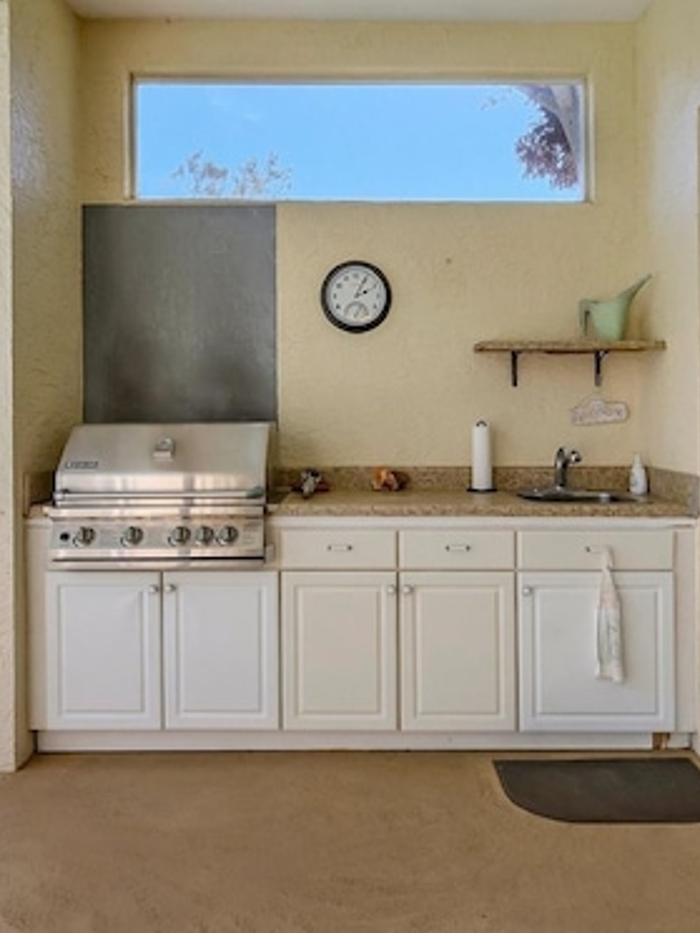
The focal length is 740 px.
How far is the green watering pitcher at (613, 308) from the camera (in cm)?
312.3
